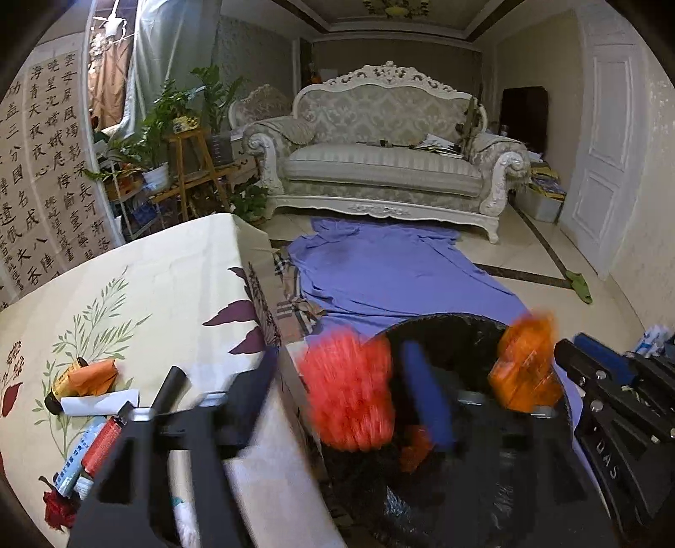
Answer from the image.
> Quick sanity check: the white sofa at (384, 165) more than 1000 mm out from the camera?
yes
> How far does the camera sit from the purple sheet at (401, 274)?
Depth: 1257 mm.
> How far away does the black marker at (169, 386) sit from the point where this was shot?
Around 143 mm.
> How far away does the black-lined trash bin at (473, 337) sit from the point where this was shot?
It's roughly 295 mm from the lens.
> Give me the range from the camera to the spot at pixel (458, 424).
I'd say 64 mm.
